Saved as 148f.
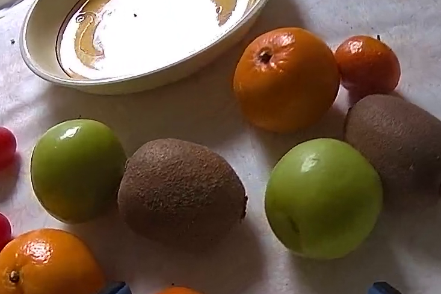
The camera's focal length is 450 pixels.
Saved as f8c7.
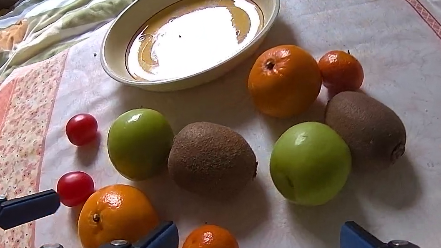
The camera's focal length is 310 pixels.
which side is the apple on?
left
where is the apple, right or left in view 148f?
left
